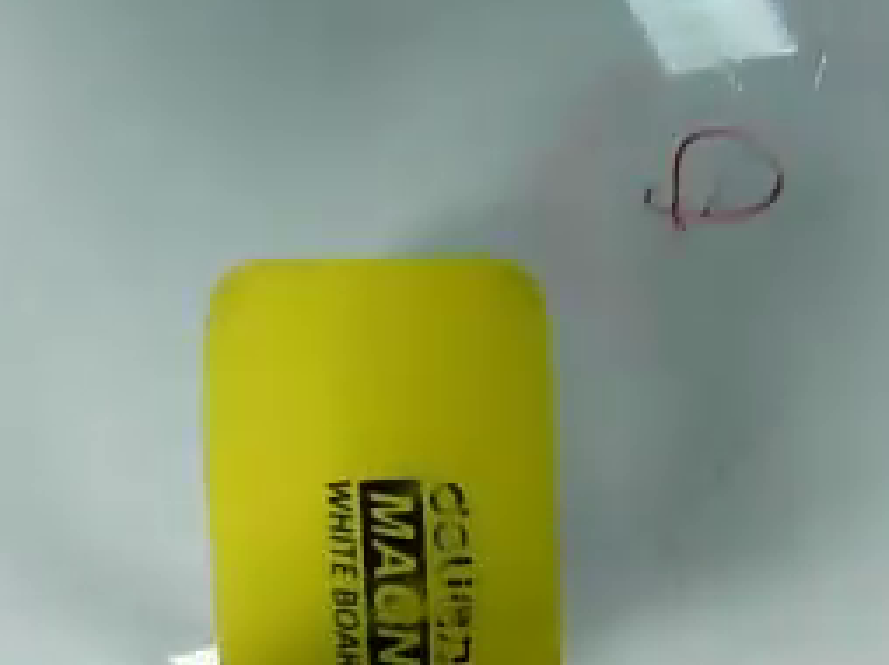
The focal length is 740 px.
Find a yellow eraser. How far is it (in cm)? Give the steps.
Pixel: (383, 425)
Edge pixels: (219, 621), (559, 608)
Span in pixels = √((559 - 219)² + (621 - 608)²) = 340 px
Real span ≈ 4.4 cm
Depth = focal length · real span / span in pixels = 740 · 4.4 / 340 = 9.6 cm
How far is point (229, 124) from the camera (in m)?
0.207
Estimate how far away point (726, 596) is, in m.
0.192
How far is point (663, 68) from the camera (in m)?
0.205
